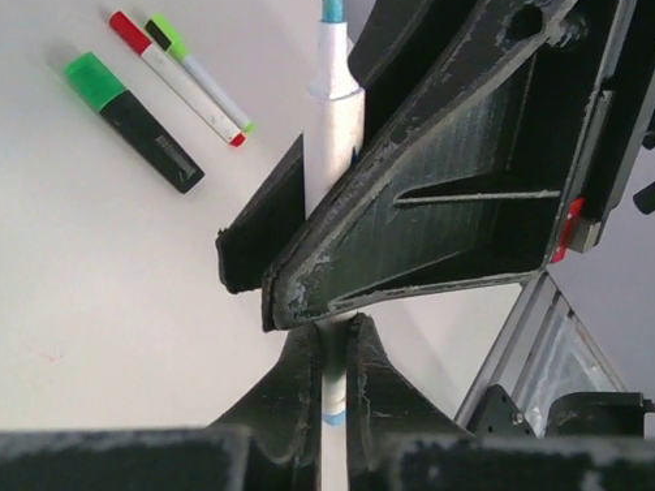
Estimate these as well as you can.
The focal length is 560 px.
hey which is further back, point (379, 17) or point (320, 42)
Point (379, 17) is the farther one.
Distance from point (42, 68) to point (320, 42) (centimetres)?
About 31 centimetres, straight-line.
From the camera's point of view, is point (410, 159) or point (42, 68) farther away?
The farther one is point (42, 68).
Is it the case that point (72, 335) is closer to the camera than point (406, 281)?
No
